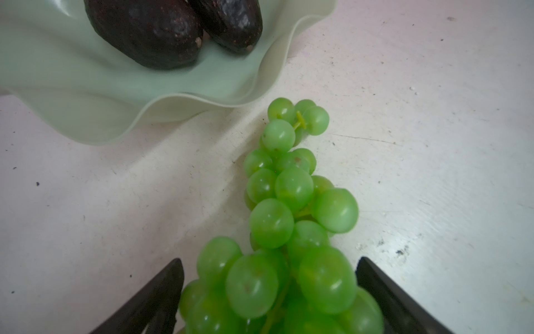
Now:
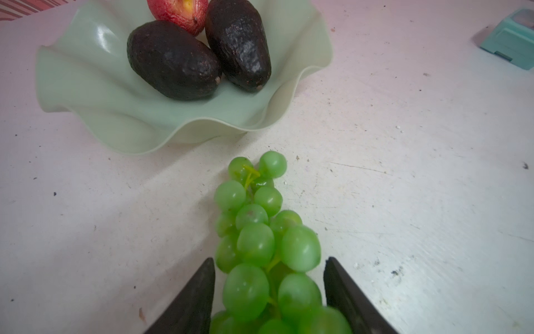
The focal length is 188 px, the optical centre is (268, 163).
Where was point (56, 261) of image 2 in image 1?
[49, 253]
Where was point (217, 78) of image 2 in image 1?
[197, 39]
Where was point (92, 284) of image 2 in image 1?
[88, 274]
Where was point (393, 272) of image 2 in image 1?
[398, 252]
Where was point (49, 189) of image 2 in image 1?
[32, 178]
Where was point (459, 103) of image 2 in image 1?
[488, 54]
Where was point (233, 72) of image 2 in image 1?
[217, 30]
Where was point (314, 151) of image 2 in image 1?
hidden
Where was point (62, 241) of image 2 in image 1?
[52, 233]
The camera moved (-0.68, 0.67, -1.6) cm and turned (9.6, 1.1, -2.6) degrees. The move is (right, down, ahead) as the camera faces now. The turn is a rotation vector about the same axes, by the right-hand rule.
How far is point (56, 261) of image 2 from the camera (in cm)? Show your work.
Match in image 1: (49, 253)
Lens distortion: small, but non-square pixels can throw off triangulation
Estimated depth ≈ 12.8 cm
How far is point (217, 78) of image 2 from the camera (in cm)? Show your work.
Match in image 1: (197, 39)
Lens distortion: small, but non-square pixels can throw off triangulation
Estimated depth ≈ 17.1 cm
